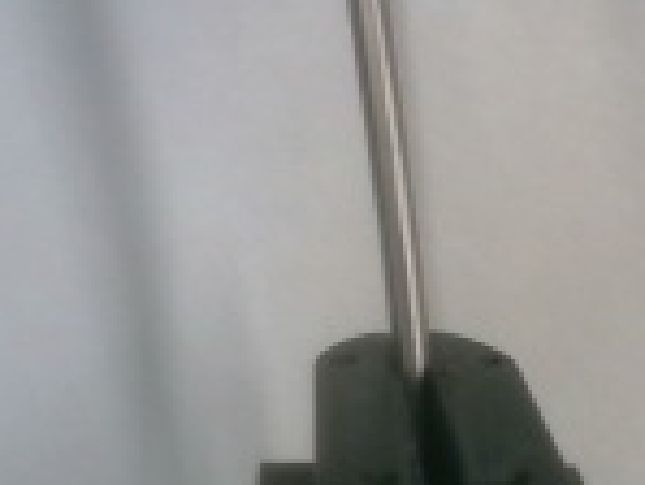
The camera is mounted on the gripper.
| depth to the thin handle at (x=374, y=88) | 15.3 centimeters |
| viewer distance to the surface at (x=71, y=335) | 13.0 centimeters |
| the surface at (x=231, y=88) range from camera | 14.9 centimeters |
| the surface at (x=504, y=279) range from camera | 15.5 centimeters |
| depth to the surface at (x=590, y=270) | 16.1 centimeters |
